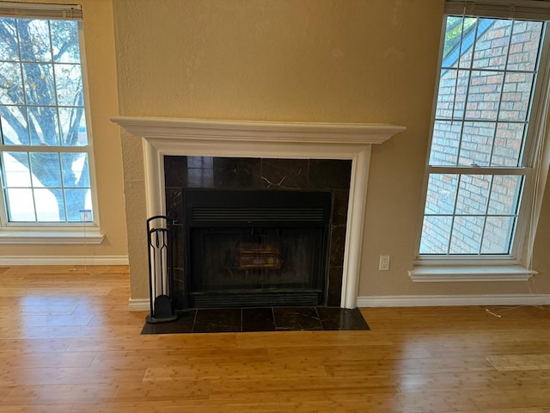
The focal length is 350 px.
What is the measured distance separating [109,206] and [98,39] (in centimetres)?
136

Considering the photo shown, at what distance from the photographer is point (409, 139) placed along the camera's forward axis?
2.30 metres

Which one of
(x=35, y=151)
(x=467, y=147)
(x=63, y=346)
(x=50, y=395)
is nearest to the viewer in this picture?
(x=50, y=395)

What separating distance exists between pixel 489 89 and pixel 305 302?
1983 mm

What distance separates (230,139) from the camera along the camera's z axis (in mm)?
2094

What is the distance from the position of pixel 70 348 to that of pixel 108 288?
28.8 inches

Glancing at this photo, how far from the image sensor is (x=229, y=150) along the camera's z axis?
216 cm

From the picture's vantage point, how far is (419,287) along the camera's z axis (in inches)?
102

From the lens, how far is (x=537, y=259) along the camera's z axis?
104 inches

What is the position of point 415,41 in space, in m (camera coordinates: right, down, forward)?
(0.88, -1.03, 2.15)

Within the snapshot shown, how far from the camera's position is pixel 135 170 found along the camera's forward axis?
2215 millimetres

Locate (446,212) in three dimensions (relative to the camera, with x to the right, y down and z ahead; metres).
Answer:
(1.28, 0.05, 2.59)

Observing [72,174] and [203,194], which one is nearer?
[203,194]

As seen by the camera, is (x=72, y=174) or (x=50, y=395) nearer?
(x=50, y=395)

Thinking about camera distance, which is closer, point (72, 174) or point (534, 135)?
point (534, 135)

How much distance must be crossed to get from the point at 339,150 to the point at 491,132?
1179 mm

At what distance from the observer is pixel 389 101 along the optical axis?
7.34 feet

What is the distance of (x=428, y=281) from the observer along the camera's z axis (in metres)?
2.57

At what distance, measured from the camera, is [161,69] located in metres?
2.07

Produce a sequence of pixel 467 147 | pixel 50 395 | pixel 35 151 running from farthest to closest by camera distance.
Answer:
pixel 35 151 → pixel 467 147 → pixel 50 395

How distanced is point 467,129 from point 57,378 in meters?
2.96

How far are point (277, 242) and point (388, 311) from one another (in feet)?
3.16

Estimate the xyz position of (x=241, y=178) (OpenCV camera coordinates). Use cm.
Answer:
(-22, -18, 225)
